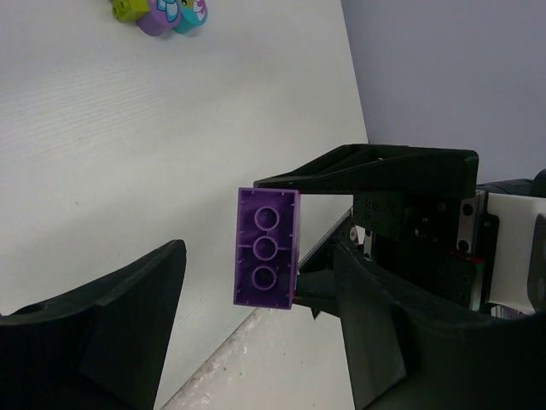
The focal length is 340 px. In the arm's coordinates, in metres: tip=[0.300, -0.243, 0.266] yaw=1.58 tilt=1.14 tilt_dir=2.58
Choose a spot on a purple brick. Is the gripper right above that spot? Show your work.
Purple brick: at (268, 213)
Spot straight below the gripper: (66, 225)
Error right in the image ≈ 0.024 m
Error up in the image ≈ 0.016 m
Image right, in the arm's axes = (cos(yaw), sin(yaw)) = (cos(1.58), sin(1.58)) = (-0.009, 1.000)
Image up, in the arm's axes = (-sin(yaw), cos(yaw)) = (-1.000, -0.009)
Move = error right · image right + error up · image up = 0.024 · (-0.009, 1.000) + 0.016 · (-1.000, -0.009) = (-0.016, 0.024) m
Target = tip + move = (0.300, -0.243) + (-0.016, 0.024) = (0.284, -0.219) m
Length of the move = √((-0.016)² + 0.024²) = 0.029 m
Lined up (within 0.02 m)? 0.029 ≥ 0.02, so no
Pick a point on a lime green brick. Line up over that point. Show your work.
Lime green brick: at (131, 14)
Spot straight below the gripper: (66, 225)
Error right in the image ≈ 0.049 m
Error up in the image ≈ 0.207 m
Image right, in the arm's axes = (cos(yaw), sin(yaw)) = (cos(1.58), sin(1.58)) = (-0.009, 1.000)
Image up, in the arm's axes = (-sin(yaw), cos(yaw)) = (-1.000, -0.009)
Move = error right · image right + error up · image up = 0.049 · (-0.009, 1.000) + 0.207 · (-1.000, -0.009) = (-0.207, 0.047) m
Target = tip + move = (0.300, -0.243) + (-0.207, 0.047) = (0.093, -0.196) m
Length of the move = √((-0.207)² + 0.047²) = 0.212 m
Lined up to begin with (within 0.02 m)? 0.212 ≥ 0.02, so no
